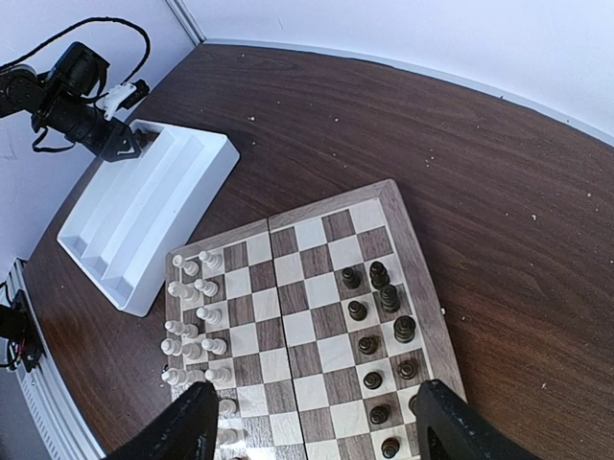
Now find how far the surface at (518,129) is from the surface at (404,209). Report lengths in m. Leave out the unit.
0.202
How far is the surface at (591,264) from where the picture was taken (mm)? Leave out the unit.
251
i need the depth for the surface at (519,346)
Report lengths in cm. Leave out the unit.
24.6
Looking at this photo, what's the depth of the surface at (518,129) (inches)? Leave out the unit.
13.5
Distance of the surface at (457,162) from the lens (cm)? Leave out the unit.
34.9
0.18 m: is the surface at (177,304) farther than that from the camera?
yes
